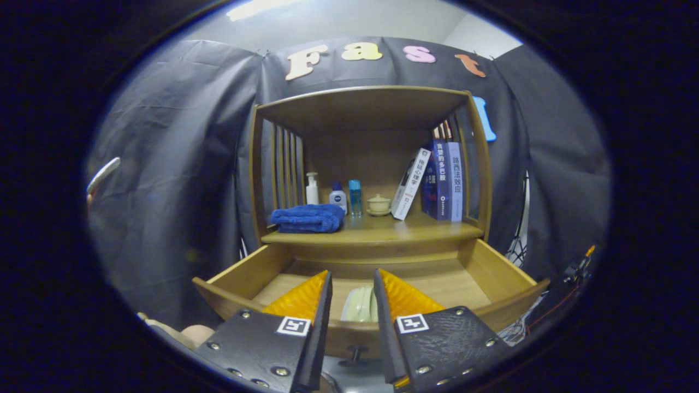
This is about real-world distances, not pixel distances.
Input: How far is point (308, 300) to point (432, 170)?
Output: 522 mm
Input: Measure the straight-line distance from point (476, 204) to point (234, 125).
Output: 1061 mm
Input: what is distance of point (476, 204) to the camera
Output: 401 mm
